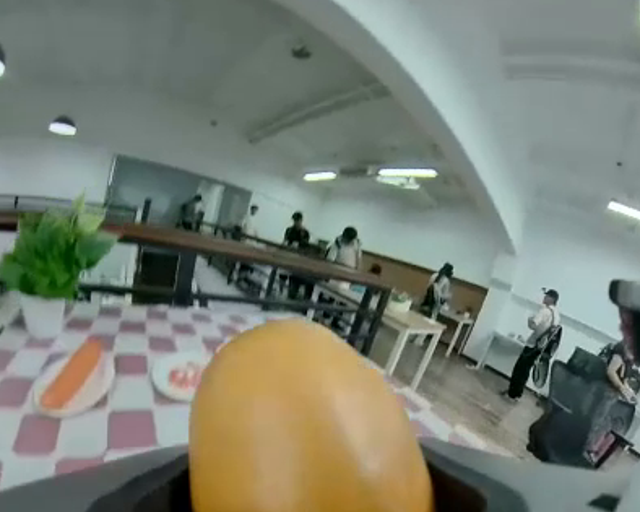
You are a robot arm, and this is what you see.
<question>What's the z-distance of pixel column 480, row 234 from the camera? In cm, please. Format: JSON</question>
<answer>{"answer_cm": 450.1}</answer>
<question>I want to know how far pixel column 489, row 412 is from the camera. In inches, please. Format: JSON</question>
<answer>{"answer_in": 84.3}</answer>
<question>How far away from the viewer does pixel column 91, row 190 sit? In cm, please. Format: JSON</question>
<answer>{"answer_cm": 462.1}</answer>
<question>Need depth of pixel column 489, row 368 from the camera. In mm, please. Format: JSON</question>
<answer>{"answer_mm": 3655}</answer>
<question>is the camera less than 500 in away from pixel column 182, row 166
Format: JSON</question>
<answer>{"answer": true}</answer>
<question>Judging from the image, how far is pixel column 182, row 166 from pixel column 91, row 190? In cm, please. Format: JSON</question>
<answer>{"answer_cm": 228.8}</answer>
